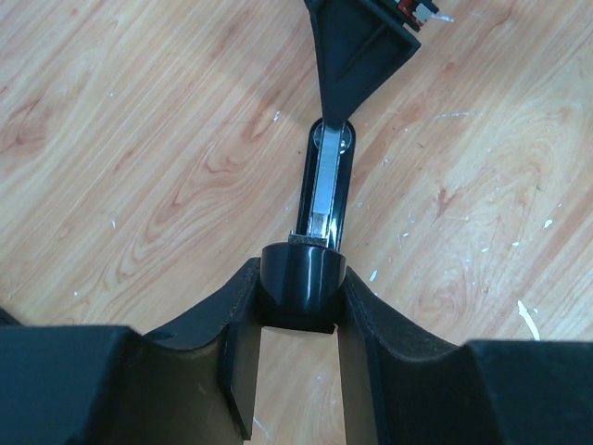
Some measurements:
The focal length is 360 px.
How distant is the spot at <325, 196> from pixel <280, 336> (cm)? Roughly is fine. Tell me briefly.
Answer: Straight line: 11 cm.
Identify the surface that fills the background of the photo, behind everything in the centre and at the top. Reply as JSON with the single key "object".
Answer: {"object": "light wood-grain surface"}
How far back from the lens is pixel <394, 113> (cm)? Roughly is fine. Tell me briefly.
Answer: Close to 29 cm.
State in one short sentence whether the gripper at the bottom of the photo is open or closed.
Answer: The gripper is closed around an object.
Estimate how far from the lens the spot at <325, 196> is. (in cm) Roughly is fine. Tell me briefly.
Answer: About 26 cm from the camera.
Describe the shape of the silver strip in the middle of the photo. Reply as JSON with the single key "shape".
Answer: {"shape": "long, narrow rectangle"}
